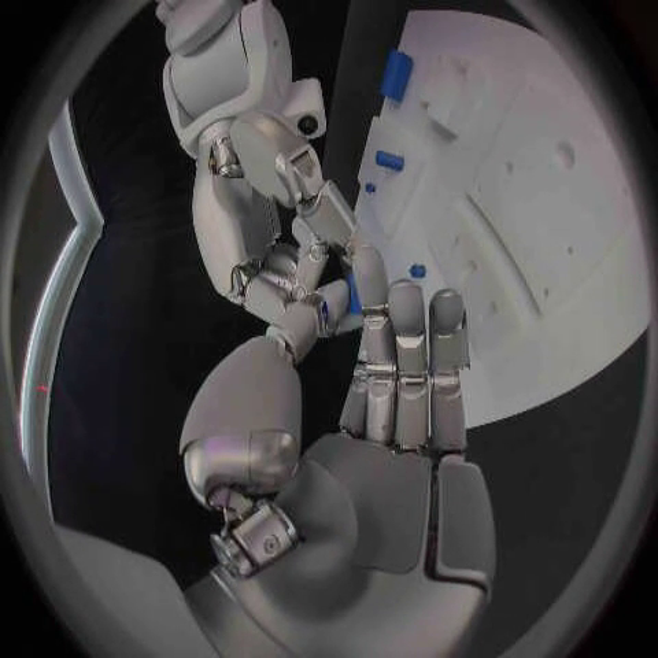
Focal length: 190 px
Input: How far back from the lens is the spot at pixel (x=437, y=235)?
Output: About 17.9 cm from the camera.
Input: Which is the far one, the spot at pixel (x=484, y=418) or the spot at pixel (x=395, y=178)?
Output: That would be the spot at pixel (x=395, y=178).
Input: Can you tell if the spot at pixel (x=458, y=162) is closer to the camera than the spot at pixel (x=429, y=270)? Answer yes or no.
Output: Yes.
Input: Is distance camera to the spot at pixel (x=480, y=394) smaller than 6.1 cm? Answer yes or no.
Output: No.
Input: Find the depth of the spot at pixel (x=425, y=199).
Output: Somewhere near 18.6 cm.
Input: Taking depth into account, what's the distance between the spot at pixel (x=437, y=235) and the spot at pixel (x=458, y=162)?
Output: It's about 6.8 cm.
Input: what's the real distance the spot at pixel (x=484, y=418) to the spot at pixel (x=480, y=394)
Output: Approximately 2.2 cm.
